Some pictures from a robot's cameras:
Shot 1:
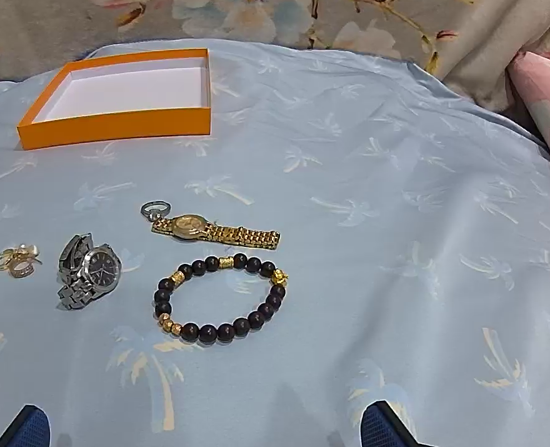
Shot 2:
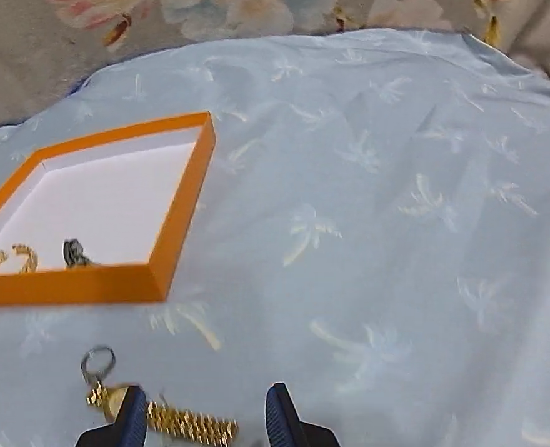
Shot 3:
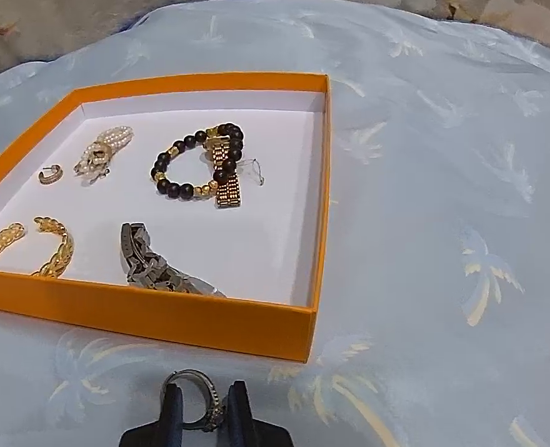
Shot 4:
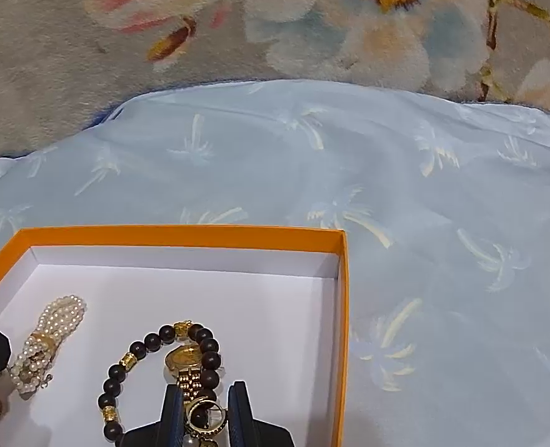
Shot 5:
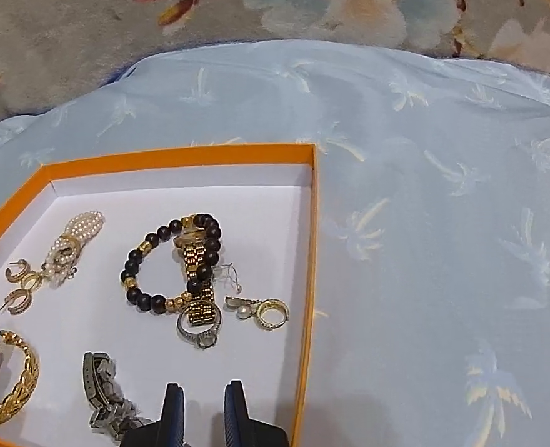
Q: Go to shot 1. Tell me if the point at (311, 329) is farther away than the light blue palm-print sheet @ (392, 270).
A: No
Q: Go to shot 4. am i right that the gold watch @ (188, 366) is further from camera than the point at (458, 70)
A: No
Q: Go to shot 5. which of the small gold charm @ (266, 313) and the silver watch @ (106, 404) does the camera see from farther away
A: The small gold charm
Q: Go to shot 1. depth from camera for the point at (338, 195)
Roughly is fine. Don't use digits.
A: Three hundred five millimetres
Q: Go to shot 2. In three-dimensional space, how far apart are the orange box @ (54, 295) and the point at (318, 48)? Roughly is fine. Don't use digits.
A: Four hundred ten millimetres
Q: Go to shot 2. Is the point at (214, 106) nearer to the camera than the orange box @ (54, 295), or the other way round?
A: The orange box @ (54, 295)
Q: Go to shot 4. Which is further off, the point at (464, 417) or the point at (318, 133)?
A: The point at (318, 133)
